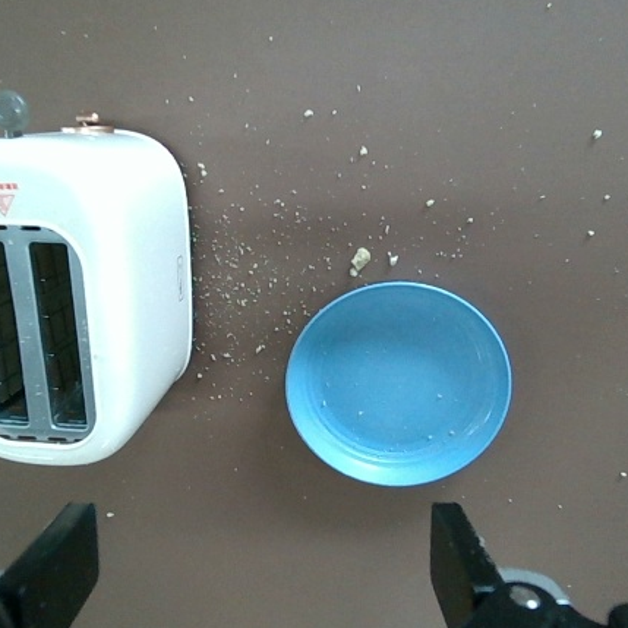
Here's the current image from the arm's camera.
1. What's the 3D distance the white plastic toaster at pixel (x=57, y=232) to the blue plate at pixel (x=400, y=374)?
31 centimeters.
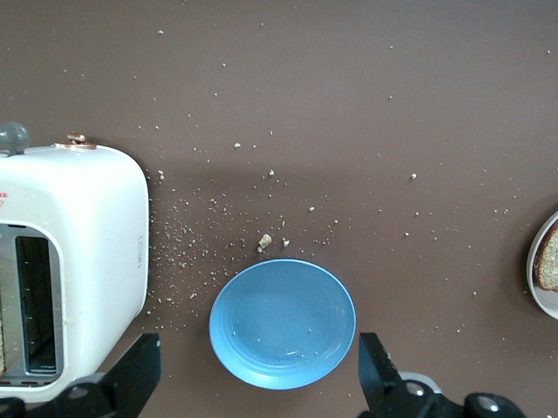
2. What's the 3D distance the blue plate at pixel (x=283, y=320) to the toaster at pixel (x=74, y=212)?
30 centimeters.
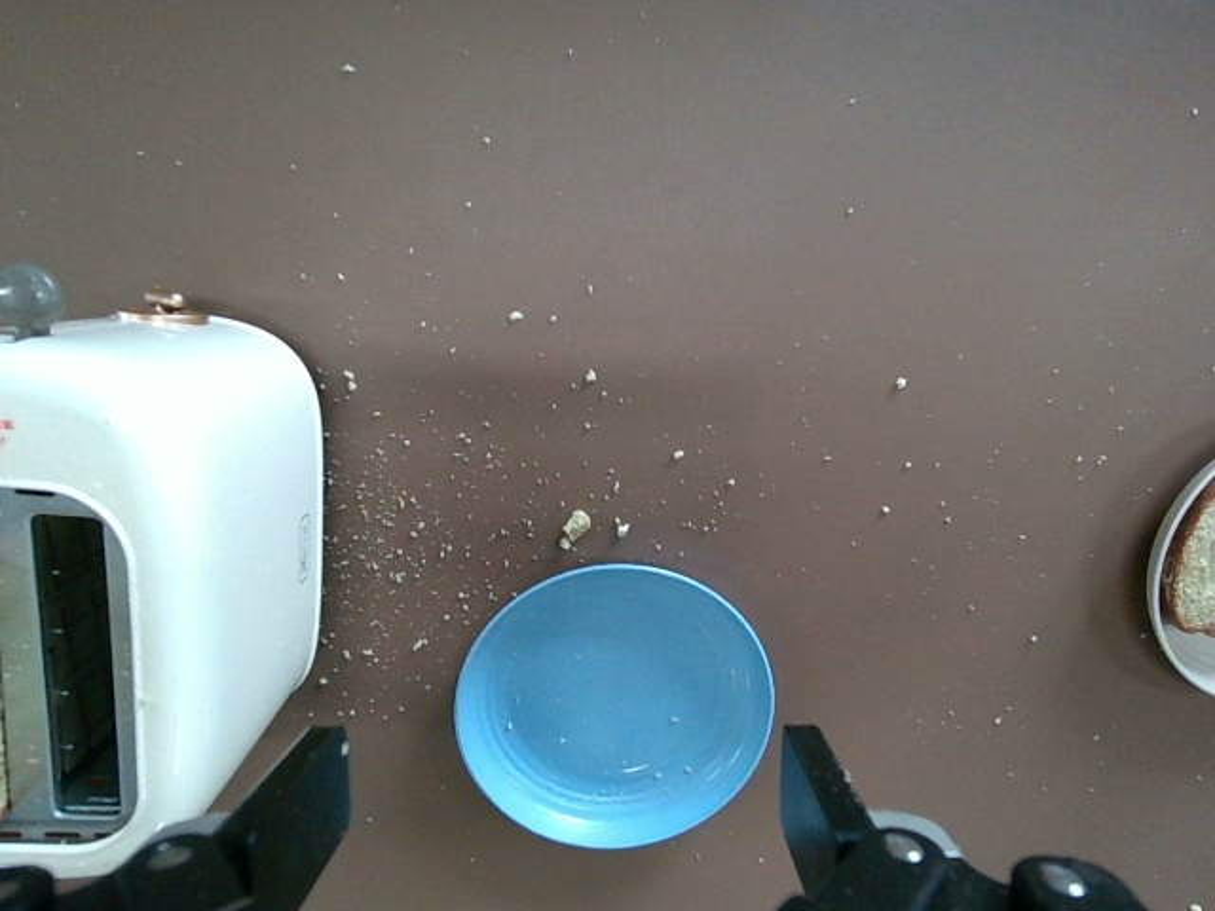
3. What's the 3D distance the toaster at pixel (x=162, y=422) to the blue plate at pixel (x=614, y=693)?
31 centimeters.
